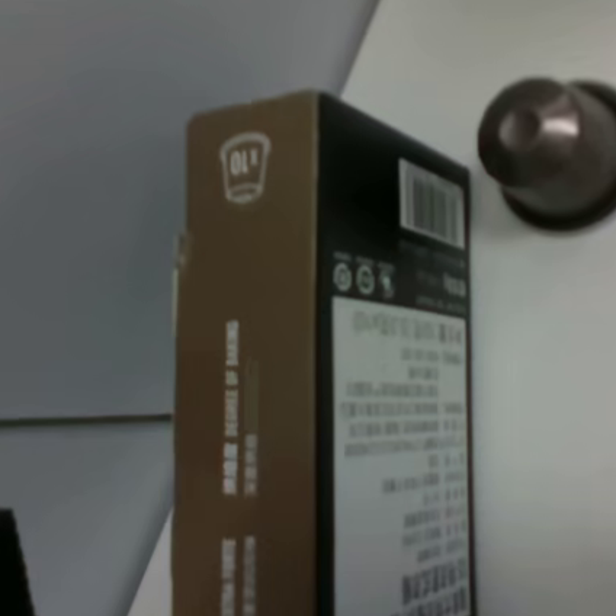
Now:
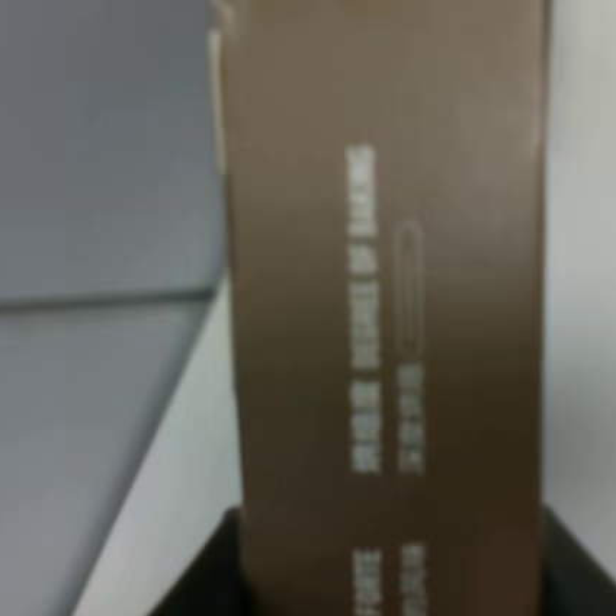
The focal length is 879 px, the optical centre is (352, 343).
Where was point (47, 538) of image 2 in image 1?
[85, 605]
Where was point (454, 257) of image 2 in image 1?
[270, 375]
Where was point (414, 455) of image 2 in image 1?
[254, 483]
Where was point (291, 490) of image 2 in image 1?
[190, 505]
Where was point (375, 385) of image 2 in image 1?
[233, 445]
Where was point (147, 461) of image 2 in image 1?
[158, 549]
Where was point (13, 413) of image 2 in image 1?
[62, 503]
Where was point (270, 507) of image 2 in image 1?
[179, 516]
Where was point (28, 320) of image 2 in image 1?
[73, 438]
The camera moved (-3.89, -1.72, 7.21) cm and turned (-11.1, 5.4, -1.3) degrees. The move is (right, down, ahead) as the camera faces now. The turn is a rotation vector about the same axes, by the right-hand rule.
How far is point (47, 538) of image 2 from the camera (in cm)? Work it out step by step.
Same point in image 1: (85, 605)
Lens distortion: small
With the camera's turn undone = (85, 605) rotated by (11.1, -5.4, 1.3) degrees = (-1, 426)
Shift in y = 426 - 538 = -112 px
Pixels from centre = 426 - 343 = 83 px
Depth = (focal length × move down - pixels from centre × move ahead) / shift = (879 × (-1.72) - 83 × 7.21) / (-112) = (-1511.88 - 598.43) / (-112) = -2110.31 / (-112) = 18.8 cm
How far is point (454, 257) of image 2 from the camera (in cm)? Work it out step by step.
Same point in image 1: (270, 375)
Lens distortion: small
With the camera's turn undone = (270, 375) rotated by (11.1, -5.4, 1.3) degrees = (185, 200)
Shift in x = 185 - 454 = -269 px
Pixels from centre = 185 - 352 = -167 px
Depth = (focal length × move right - pixels from centre × move ahead) / shift = (879 × (-3.89) - (-167) × 7.21) / (-269) = (-3419.31 - (-1204.07)) / (-269) = -2215.24 / (-269) = 8.2 cm
